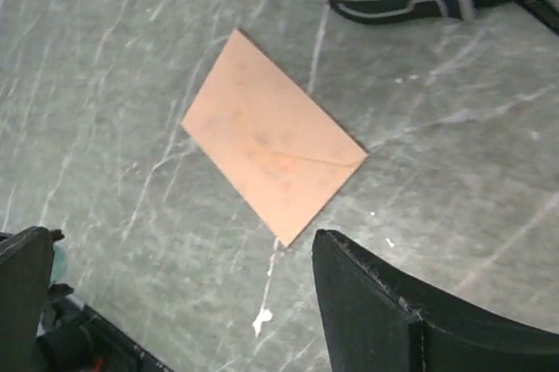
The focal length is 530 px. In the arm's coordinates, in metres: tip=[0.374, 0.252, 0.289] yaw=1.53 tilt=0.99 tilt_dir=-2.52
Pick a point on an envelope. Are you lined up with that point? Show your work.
Envelope: pixel (286, 155)
Where the gripper would land if lowered straight down: (481, 153)
Offset right in the picture ≈ -0.149 m
Offset up in the picture ≈ -0.014 m
Picture right, in the arm's axes = (cos(yaw), sin(yaw)) = (cos(1.53), sin(1.53)) = (0.041, 0.999)
Picture up, in the arm's axes = (-sin(yaw), cos(yaw)) = (-0.999, 0.041)
Move = offset right × picture right + offset up × picture up = -0.149 × (0.041, 0.999) + (-0.014) × (-0.999, 0.041) = (0.008, -0.149) m
Goal = tip + move = (0.374, 0.252) + (0.008, -0.149) = (0.382, 0.103) m
Distance to move = √(0.008² + (-0.149)²) = 0.149 m
Lined up (within 0.02 m)? 0.149 ≥ 0.02, so no
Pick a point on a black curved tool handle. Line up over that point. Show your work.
Black curved tool handle: pixel (435, 3)
Where the gripper would land if lowered straight down: (481, 153)
Offset right in the picture ≈ -0.030 m
Offset up in the picture ≈ 0.097 m
Picture right, in the arm's axes = (cos(yaw), sin(yaw)) = (cos(1.53), sin(1.53)) = (0.041, 0.999)
Picture up, in the arm's axes = (-sin(yaw), cos(yaw)) = (-0.999, 0.041)
Move = offset right × picture right + offset up × picture up = -0.030 × (0.041, 0.999) + 0.097 × (-0.999, 0.041) = (-0.098, -0.026) m
Goal = tip + move = (0.374, 0.252) + (-0.098, -0.026) = (0.276, 0.226) m
Distance to move = √((-0.098)² + (-0.026)²) = 0.101 m
Lined up before the move (within 0.02 m)? 0.101 ≥ 0.02, so no
